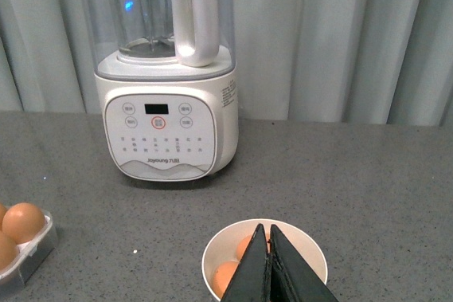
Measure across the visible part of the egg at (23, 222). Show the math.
Real size ≈ 4.1 cm
Edges: (9, 208), (36, 235)
Size in pixels = √((36 − 9)² + (235 − 208)²) = 38 px
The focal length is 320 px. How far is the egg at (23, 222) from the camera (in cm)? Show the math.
Distance from the camera = focal length × real size / size in pixels = 320 × 4.1 / 38 = 34.5 cm
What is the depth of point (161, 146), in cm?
42.7
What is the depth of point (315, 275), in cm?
7.8
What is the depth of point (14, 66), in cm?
69.2
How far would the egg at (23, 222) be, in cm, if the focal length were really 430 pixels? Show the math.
Distance from the camera = focal length × real size / size in pixels = 430 × 4.1 / 38 = 46.4 cm
